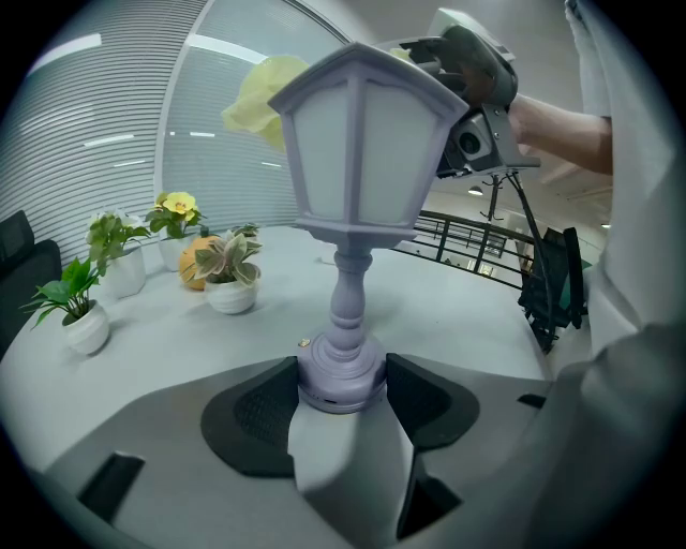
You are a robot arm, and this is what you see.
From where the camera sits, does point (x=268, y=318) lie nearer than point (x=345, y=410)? nope
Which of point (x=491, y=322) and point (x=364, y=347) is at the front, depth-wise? point (x=364, y=347)
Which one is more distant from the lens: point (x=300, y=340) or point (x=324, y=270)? point (x=324, y=270)
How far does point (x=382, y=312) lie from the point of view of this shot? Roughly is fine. around 200mm
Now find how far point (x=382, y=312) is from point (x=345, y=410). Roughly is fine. around 130mm
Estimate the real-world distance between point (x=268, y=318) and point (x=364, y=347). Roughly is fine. around 117mm
